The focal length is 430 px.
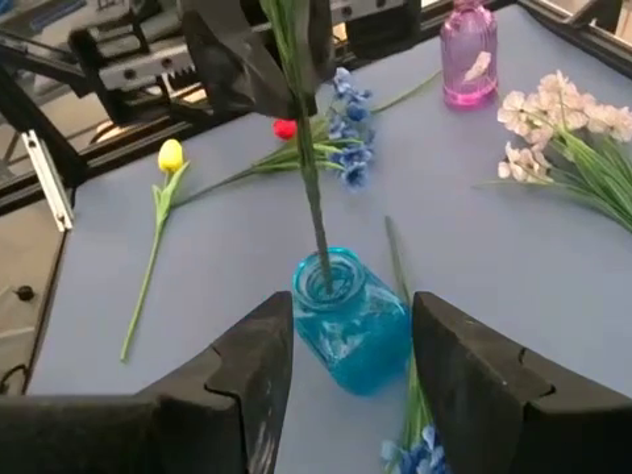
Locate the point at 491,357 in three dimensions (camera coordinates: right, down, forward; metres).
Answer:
(0.029, 0.020, 0.070)

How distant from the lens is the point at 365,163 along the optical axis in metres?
0.51

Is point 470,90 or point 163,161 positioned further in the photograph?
point 163,161

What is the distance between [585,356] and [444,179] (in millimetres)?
223

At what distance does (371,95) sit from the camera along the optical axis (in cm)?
60.4

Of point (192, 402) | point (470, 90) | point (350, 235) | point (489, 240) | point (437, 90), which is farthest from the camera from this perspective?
point (437, 90)

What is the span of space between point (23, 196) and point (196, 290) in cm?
44.3

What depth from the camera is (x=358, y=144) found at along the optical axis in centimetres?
51.8

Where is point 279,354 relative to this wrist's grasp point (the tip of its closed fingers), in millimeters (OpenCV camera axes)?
(-17, 3, -27)

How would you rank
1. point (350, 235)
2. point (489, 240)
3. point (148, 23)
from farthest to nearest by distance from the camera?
point (350, 235) → point (489, 240) → point (148, 23)

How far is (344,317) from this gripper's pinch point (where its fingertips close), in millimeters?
162

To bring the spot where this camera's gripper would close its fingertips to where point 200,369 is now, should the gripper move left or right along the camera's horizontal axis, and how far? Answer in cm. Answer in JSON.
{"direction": "left", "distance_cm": 2.8}

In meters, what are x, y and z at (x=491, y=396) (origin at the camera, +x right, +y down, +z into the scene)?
(0.027, 0.025, 0.065)

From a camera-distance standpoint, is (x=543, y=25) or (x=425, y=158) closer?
(x=425, y=158)

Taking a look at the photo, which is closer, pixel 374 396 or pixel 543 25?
pixel 374 396

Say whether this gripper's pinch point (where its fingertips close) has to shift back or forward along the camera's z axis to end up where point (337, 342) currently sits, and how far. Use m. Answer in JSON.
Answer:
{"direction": "forward", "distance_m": 0.164}

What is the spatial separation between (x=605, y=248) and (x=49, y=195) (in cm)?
69.1

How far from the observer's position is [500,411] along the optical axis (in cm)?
6.3

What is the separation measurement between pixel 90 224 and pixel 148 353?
27.4 cm

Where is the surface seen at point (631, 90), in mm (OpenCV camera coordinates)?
(348, -162, 469)

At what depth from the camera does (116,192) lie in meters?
0.64

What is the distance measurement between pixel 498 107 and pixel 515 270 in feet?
0.79

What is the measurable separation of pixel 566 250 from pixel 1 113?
716 millimetres

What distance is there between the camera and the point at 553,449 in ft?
0.17

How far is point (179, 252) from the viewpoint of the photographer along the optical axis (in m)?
0.51

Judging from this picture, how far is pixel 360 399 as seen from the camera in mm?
335

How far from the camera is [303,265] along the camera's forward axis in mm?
283
